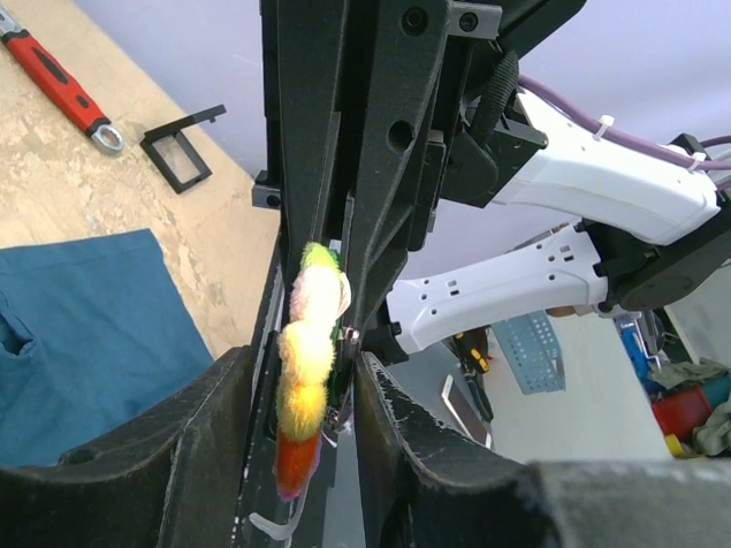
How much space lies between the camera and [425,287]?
49.8 cm

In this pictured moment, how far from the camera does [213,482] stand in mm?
95

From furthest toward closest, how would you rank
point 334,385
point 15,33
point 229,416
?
point 15,33 → point 334,385 → point 229,416

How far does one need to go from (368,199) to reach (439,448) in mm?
95

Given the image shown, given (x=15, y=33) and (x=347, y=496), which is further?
(x=347, y=496)

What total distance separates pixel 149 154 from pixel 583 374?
2665mm

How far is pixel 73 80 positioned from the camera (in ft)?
1.527

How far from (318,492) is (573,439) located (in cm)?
236.7

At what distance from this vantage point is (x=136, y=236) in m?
0.468

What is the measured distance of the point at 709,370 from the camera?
258.8 cm

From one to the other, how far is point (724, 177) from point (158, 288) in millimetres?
696

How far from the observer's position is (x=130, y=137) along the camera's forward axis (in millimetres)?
523

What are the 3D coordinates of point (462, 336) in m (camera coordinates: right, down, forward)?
(0.203, 0.134, 1.078)

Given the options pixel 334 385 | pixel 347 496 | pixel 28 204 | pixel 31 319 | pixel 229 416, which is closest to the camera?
pixel 229 416

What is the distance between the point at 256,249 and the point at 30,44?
0.318 m

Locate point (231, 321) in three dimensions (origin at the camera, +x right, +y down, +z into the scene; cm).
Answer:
(-14.8, 5.3, 53.7)

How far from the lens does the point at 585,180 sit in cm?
34.6

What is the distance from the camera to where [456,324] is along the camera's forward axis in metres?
0.489

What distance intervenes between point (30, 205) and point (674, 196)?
1.627ft

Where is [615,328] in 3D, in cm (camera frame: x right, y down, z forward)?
(134.6, 29.7, 279.5)

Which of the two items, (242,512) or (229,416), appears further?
(242,512)

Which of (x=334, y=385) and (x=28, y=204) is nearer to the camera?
(x=334, y=385)

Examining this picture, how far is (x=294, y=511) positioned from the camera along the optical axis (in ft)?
1.575
